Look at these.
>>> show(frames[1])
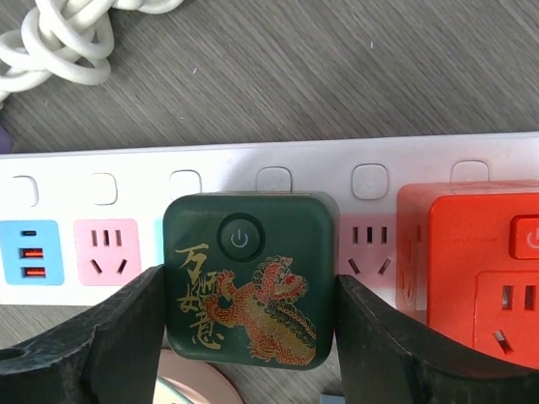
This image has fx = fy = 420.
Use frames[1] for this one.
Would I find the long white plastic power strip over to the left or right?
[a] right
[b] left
[b]
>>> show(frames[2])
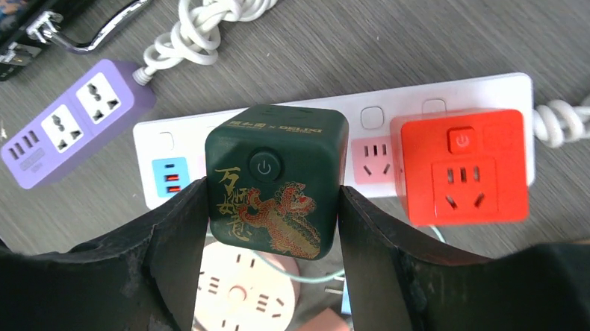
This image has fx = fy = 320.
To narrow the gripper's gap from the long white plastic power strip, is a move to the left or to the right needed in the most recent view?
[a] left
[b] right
[a]
